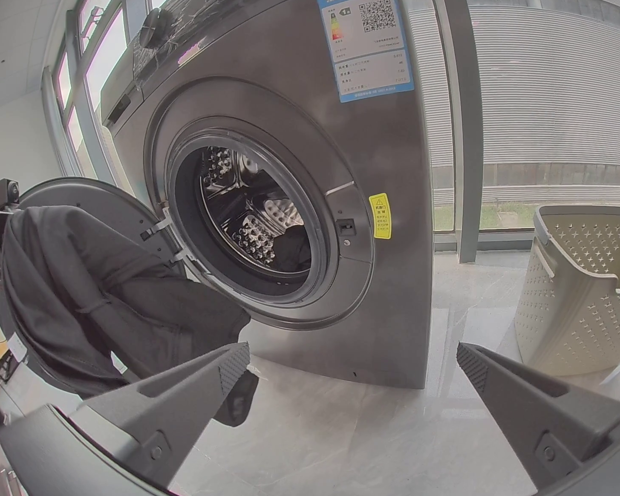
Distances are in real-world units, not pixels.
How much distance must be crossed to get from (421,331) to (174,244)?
0.500 metres

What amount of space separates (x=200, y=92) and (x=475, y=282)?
87.4cm

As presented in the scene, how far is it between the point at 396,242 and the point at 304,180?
127 millimetres

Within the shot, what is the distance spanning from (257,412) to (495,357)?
0.662 m

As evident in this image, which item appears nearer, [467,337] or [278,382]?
[467,337]

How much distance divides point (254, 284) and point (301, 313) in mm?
123

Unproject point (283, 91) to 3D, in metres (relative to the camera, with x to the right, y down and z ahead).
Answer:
(-0.031, -0.153, 0.190)

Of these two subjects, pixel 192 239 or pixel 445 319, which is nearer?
pixel 192 239

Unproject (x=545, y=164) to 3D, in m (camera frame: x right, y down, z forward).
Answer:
(0.803, -0.283, 0.467)

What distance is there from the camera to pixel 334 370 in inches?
20.13

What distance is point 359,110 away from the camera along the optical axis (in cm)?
17.3

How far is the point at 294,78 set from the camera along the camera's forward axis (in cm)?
17.7

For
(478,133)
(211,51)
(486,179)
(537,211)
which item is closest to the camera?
(211,51)

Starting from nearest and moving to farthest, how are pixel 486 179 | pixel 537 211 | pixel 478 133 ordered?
1. pixel 537 211
2. pixel 478 133
3. pixel 486 179

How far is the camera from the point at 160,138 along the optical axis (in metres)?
0.307

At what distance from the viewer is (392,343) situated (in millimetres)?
354

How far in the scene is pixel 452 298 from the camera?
0.622 meters

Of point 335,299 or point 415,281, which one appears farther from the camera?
point 335,299

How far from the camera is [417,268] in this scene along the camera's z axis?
24.3 centimetres

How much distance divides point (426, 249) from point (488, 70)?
690 millimetres

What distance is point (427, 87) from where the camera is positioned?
1.738 ft

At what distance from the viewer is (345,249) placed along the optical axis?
0.281m

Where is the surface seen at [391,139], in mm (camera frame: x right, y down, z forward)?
(71, -98, 176)
